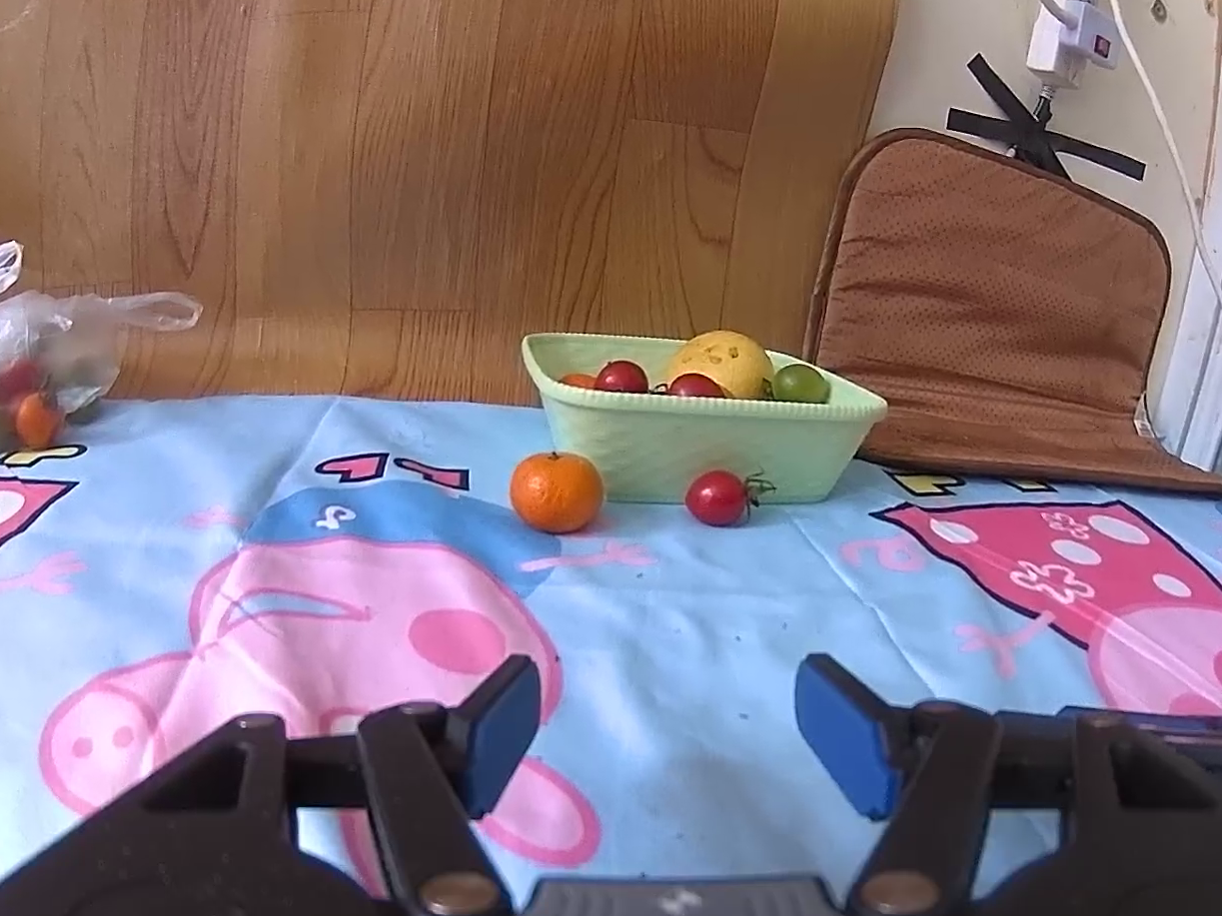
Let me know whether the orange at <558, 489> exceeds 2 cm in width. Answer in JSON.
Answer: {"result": true}
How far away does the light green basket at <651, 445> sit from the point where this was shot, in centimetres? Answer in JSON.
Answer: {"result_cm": 32.4}
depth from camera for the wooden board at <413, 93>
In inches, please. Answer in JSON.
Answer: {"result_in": 16.1}
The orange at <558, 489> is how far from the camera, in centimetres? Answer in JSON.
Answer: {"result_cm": 29.0}
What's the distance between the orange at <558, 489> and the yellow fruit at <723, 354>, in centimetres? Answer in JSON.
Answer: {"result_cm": 17.6}
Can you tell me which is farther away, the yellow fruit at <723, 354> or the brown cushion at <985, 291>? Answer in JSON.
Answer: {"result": "brown cushion"}
